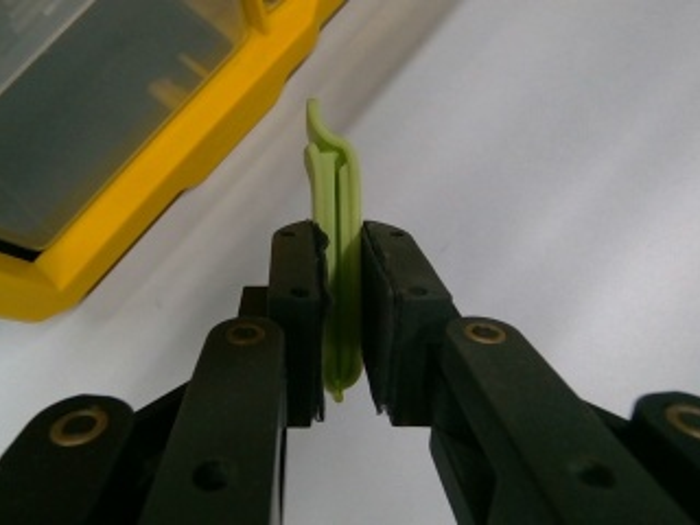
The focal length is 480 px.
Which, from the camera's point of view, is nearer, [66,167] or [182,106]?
[66,167]

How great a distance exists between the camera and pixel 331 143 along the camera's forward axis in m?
0.094

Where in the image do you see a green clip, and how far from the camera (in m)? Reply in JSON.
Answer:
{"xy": [340, 272], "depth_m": 0.096}

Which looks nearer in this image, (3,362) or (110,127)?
(110,127)

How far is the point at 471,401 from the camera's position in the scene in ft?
0.214

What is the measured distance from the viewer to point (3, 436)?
16.7cm

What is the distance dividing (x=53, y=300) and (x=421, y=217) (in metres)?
0.137

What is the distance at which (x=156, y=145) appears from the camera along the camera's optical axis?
0.167 m

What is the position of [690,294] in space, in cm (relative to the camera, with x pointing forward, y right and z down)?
(17.7, 11.9, 1.1)

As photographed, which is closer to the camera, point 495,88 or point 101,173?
point 101,173

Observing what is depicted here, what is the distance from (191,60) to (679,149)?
7.20 inches

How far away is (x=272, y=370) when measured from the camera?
0.064 m

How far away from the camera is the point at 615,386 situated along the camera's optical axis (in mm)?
170

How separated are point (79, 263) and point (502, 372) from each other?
149 mm

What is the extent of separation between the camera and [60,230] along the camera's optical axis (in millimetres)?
158

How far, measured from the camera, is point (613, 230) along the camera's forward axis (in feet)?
0.599

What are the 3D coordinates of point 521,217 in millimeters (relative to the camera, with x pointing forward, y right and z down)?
(184, 64, -17)

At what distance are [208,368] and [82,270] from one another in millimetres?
122
